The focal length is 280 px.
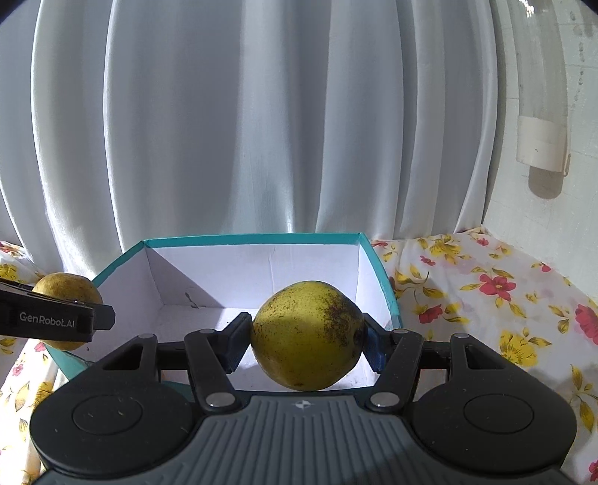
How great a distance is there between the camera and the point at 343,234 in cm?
29.9

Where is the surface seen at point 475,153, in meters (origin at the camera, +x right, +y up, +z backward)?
(0.346, 0.196, -0.454)

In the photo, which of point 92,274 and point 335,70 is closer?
point 335,70

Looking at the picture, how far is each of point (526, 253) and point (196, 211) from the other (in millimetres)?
611

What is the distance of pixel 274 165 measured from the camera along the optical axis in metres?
0.407

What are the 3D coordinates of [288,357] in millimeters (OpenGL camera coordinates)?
(-6, -42, -105)

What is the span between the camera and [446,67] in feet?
1.188

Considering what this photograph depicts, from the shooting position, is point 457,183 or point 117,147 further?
point 457,183

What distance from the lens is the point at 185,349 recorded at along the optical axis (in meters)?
0.080

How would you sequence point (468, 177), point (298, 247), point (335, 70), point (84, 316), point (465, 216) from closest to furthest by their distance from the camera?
1. point (84, 316)
2. point (298, 247)
3. point (335, 70)
4. point (468, 177)
5. point (465, 216)

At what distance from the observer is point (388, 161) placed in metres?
0.426

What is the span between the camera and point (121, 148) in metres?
0.324

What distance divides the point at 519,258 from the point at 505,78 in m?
0.355

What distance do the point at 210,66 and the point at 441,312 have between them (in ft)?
1.528

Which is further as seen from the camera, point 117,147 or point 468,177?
point 468,177

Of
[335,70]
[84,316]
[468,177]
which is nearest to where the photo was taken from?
[84,316]

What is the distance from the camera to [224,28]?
297 mm

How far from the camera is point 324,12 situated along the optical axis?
0.997 feet

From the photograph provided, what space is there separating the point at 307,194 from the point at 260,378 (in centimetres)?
29.4

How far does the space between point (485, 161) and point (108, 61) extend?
67.6 cm

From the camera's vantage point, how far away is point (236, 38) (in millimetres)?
310

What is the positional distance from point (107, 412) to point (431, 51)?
531 mm

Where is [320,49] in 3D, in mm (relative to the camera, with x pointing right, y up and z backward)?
(26, 301, -335)
